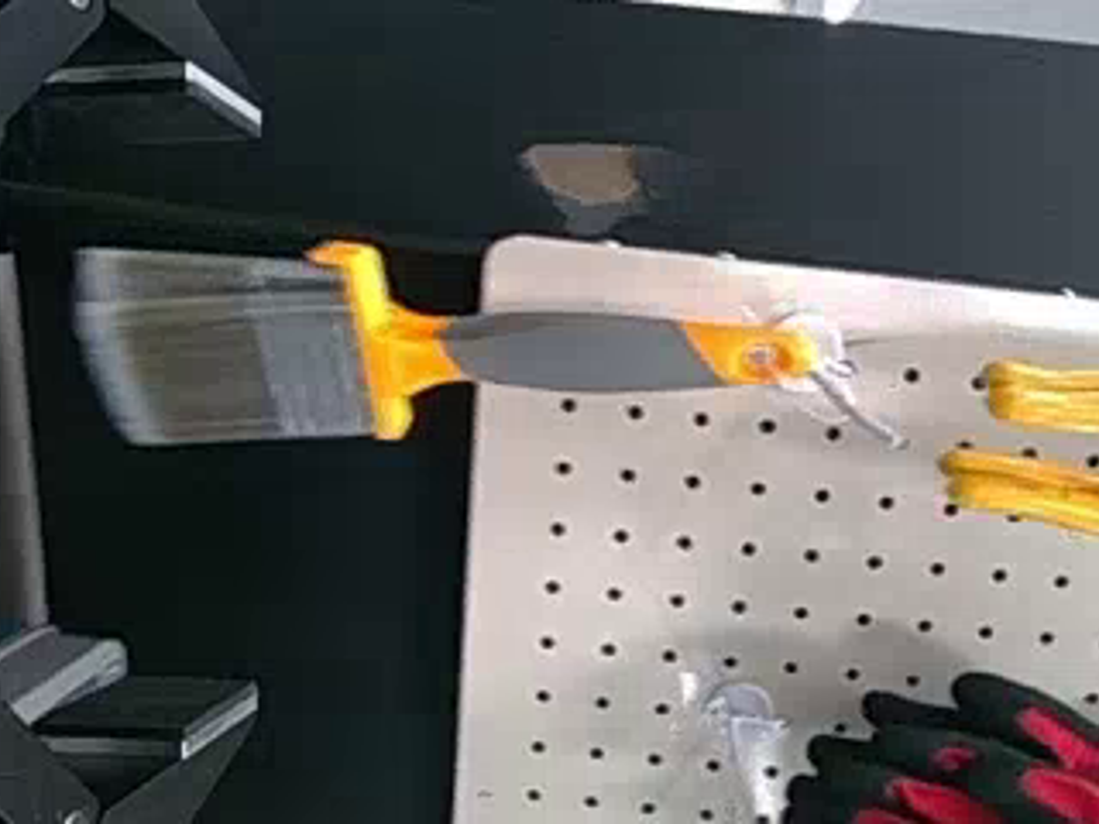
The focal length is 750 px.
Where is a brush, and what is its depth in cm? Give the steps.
Pixel: (245, 348)
Edges: (87, 347), (809, 336)
Size in the image = sqrt((809 - 87)^2 + (347 - 336)^2) = 722 px
Actual size ≈ 21.5 cm
Distance from the camera = focal length * actual size / size in the image = 750 * 21.5 / 722 = 22.3 cm
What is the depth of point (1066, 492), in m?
0.24
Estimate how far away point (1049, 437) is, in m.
0.33
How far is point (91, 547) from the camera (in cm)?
40.2
